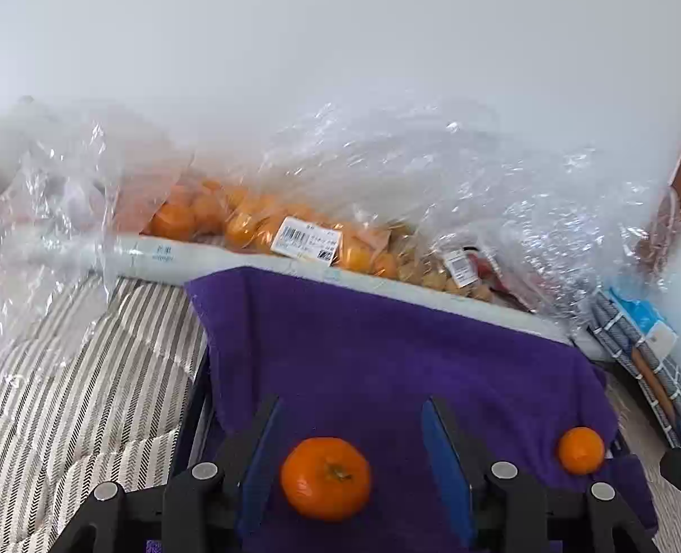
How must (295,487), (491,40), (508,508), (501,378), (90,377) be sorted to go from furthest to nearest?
(491,40) > (501,378) > (90,377) > (295,487) > (508,508)

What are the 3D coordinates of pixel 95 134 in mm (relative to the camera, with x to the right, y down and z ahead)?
(-145, -88, 155)

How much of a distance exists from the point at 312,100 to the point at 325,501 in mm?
346

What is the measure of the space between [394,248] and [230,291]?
7.21 inches

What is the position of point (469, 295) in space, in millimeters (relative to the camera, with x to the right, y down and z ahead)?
(128, 17, 327)

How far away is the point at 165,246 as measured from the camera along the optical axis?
0.782ft

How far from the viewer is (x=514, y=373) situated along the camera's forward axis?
0.865 feet

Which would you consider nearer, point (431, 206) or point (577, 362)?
point (577, 362)

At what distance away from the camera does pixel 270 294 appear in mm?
232

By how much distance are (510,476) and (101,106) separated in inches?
11.02

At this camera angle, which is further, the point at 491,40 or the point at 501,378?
the point at 491,40

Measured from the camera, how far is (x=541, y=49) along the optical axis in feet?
1.004

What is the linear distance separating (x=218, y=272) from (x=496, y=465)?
198mm

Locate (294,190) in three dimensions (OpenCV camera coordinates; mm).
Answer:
(-46, -86, 336)

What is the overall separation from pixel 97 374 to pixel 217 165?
9.63 inches

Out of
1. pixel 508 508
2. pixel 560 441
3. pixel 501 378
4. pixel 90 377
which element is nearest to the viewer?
pixel 508 508

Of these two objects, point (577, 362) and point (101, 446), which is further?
point (577, 362)

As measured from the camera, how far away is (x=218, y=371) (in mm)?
173

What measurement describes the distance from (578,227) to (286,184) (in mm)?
310

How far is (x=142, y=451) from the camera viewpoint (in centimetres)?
14.5

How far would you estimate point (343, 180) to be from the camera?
344 mm

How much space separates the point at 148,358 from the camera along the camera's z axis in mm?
195

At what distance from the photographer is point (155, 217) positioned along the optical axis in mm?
267
